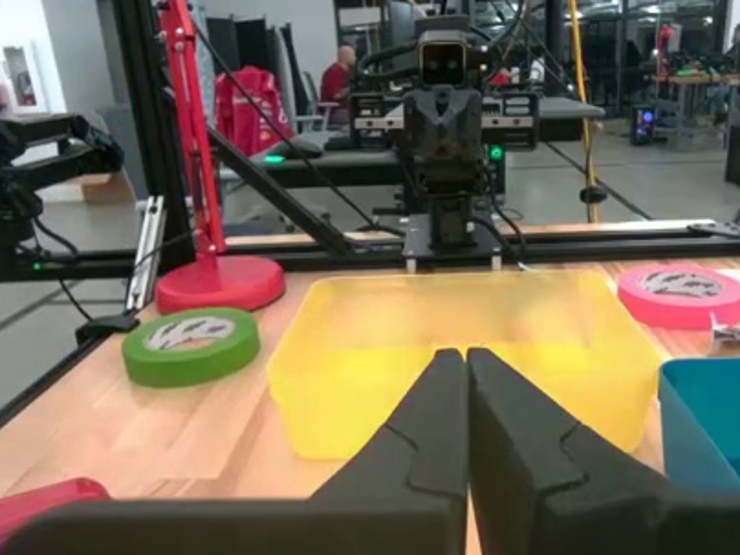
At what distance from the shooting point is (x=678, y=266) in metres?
0.641

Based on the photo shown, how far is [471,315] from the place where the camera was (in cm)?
55.6

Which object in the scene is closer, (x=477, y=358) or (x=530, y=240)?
(x=477, y=358)

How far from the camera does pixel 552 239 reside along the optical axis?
0.799m

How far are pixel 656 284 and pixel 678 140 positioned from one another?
6.321 m

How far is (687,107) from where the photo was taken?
5.724m

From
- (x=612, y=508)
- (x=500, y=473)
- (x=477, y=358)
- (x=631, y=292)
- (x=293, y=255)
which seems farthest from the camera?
(x=293, y=255)

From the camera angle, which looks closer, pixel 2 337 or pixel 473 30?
pixel 473 30

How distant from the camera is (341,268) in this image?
2.563 ft

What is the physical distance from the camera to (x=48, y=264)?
2.750 ft

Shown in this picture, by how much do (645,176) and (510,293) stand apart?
5258 millimetres

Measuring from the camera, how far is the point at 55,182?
89.2 centimetres

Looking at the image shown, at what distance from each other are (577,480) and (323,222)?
720mm

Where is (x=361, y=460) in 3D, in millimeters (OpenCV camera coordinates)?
(-1, 20, 65)

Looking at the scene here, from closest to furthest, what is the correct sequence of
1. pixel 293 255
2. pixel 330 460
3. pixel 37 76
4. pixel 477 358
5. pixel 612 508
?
pixel 612 508 < pixel 477 358 < pixel 330 460 < pixel 293 255 < pixel 37 76

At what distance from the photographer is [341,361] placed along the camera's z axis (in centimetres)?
53.3

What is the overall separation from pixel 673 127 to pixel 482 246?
240.64 inches

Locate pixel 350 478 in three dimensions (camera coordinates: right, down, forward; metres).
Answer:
(-0.002, 0.021, 0.062)

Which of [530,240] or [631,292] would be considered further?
[530,240]

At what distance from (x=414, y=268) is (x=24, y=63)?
5.702 metres

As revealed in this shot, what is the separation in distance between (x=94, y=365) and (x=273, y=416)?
0.214 m

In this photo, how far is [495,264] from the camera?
73.6 cm

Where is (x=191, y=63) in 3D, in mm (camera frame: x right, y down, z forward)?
(-185, -224, 632)
